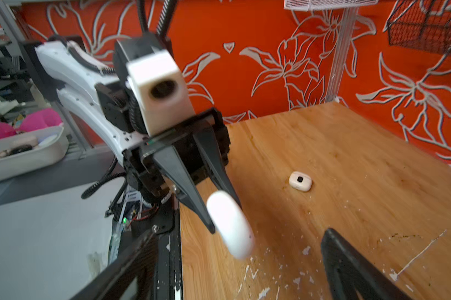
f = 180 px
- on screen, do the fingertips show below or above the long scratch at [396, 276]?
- The fingertips appear above the long scratch at [396, 276] in the camera image.
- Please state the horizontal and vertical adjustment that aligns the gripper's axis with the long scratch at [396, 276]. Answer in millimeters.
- It's 267 millimeters to the right and 254 millimeters down in the gripper's frame.
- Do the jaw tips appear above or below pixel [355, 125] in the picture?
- The jaw tips appear below pixel [355, 125] in the picture.
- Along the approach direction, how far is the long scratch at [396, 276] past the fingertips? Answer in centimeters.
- Still 11.1 centimeters.
